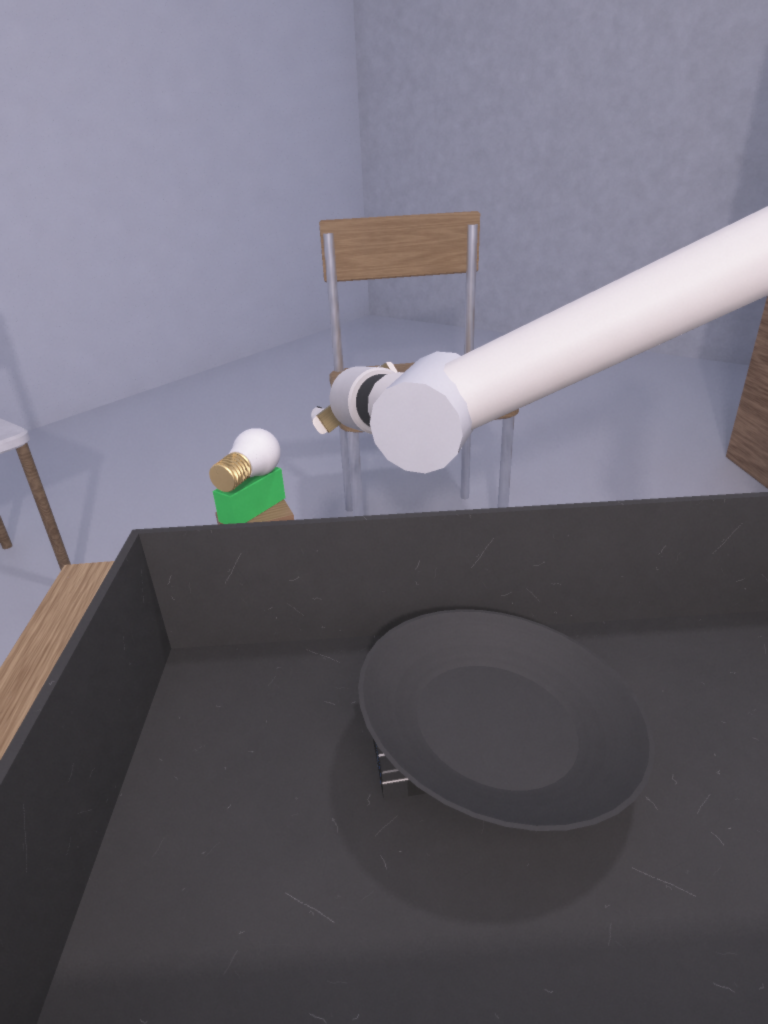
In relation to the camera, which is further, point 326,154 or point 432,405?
point 326,154

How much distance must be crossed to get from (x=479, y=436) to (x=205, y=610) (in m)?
2.059

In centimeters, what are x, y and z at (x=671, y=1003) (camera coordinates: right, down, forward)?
(14.0, 23.9, 30.2)

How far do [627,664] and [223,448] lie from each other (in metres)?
2.175

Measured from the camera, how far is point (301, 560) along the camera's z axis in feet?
1.628

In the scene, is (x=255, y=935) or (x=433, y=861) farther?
(x=433, y=861)

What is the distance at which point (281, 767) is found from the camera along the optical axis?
42.7cm

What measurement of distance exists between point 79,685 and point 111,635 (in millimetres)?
52

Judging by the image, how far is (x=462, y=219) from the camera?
1626 mm

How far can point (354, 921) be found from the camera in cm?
34.0

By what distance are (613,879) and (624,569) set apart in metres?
0.239

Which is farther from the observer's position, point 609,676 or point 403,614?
point 403,614

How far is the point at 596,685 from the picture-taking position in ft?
1.436

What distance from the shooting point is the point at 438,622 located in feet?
1.555

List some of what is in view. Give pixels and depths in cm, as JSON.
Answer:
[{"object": "plate", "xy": [506, 720], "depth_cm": 41.6}]

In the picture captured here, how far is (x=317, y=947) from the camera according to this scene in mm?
330

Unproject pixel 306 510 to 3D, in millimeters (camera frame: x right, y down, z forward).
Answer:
(-251, -5, 2017)

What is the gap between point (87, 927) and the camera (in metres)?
0.343
